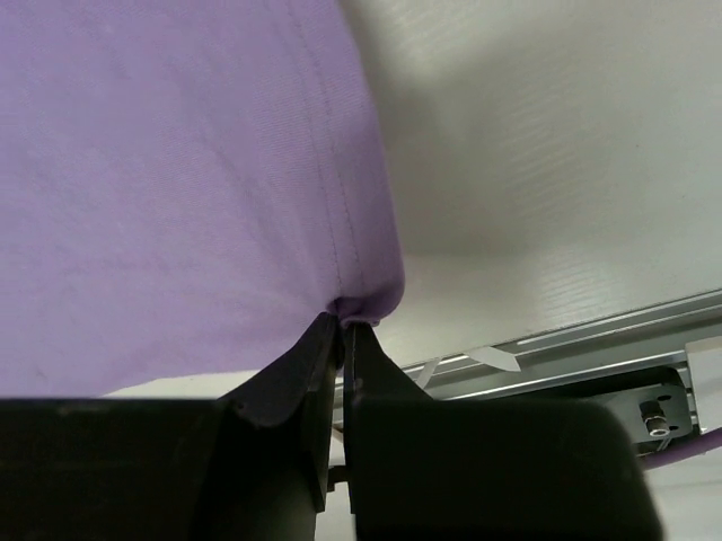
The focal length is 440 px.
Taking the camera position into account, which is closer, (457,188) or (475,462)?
(475,462)

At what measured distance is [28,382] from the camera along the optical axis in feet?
0.853

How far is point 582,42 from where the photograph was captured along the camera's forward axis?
113 mm

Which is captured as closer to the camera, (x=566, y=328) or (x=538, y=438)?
(x=538, y=438)

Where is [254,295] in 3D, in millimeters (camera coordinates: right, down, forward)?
(-46, 8, 190)

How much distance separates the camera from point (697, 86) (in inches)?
4.68

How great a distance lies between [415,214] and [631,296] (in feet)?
0.330

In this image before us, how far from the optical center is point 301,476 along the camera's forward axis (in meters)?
0.071

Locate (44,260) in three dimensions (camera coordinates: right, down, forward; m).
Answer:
(-0.135, -0.007, 0.186)

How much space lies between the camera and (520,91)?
12.4cm

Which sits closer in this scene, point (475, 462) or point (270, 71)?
point (475, 462)

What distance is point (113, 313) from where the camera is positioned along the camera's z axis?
0.685ft

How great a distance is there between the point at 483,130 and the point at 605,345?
0.135m

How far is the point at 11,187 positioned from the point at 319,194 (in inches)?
4.49

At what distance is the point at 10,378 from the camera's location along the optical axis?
0.261 m

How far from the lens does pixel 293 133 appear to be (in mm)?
137

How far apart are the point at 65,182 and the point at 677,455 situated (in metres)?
0.333

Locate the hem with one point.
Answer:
(367,295)
